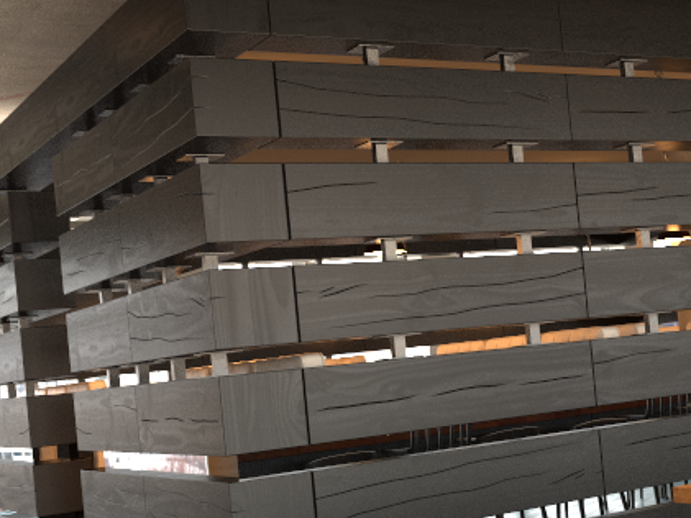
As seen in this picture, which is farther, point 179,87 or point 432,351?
point 432,351

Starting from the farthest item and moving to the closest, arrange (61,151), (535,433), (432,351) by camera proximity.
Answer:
(432,351) > (61,151) > (535,433)

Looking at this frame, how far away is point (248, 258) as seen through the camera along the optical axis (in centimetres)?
1155

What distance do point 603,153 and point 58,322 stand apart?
404 cm

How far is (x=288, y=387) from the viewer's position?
216 inches

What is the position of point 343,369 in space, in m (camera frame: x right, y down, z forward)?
(0.00, 0.42, 5.57)

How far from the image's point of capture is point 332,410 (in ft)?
18.2

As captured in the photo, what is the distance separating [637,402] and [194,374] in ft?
7.29

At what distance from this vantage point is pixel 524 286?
19.2ft

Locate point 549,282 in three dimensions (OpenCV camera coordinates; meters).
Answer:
(0.81, 0.10, 5.90)

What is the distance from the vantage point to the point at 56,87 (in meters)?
7.56

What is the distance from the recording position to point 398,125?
5742mm

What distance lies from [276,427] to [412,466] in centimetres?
54

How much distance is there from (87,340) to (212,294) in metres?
2.01

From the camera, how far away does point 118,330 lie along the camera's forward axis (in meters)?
6.74

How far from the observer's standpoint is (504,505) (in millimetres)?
5728

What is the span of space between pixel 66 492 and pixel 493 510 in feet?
12.3

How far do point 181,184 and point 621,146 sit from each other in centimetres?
185

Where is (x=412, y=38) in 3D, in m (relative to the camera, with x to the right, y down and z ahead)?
(0.26, -0.89, 5.80)

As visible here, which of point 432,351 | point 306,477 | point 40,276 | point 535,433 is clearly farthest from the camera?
point 432,351

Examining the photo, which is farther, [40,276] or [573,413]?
[40,276]

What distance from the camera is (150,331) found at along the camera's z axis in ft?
20.5
